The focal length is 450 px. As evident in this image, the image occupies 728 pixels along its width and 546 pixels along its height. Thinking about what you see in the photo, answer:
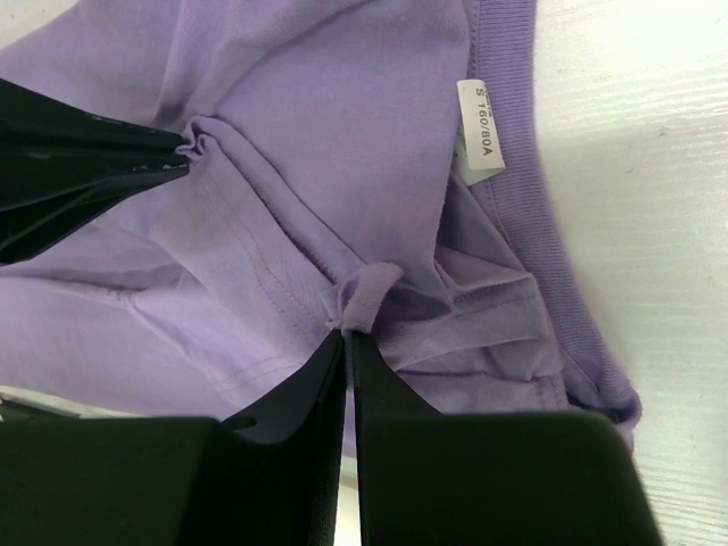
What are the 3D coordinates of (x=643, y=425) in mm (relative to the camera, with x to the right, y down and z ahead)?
(95, 51, 152)

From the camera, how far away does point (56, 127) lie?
144mm

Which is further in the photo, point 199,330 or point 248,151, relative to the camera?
point 199,330

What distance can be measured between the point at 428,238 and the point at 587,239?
5.0 centimetres

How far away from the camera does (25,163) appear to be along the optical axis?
13.7cm

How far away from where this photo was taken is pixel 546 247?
0.459ft

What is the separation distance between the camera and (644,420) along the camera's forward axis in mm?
151

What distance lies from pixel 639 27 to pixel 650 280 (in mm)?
70

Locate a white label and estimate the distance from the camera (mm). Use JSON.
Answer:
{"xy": [479, 126], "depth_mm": 125}

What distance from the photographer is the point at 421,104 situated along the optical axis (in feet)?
0.44

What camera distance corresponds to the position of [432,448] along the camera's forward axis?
3.2cm

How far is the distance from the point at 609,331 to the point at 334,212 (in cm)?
10.0

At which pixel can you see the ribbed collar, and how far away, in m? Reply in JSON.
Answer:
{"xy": [530, 171], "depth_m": 0.136}

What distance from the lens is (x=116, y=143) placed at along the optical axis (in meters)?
0.16

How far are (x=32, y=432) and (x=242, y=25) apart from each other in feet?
0.49

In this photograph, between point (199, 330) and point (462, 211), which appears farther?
point (199, 330)

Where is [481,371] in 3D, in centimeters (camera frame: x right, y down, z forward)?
(4.1, 3.3, 15.8)

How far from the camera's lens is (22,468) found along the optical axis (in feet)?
0.10

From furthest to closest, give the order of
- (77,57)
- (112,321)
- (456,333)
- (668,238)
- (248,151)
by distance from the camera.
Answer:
1. (112,321)
2. (77,57)
3. (248,151)
4. (456,333)
5. (668,238)
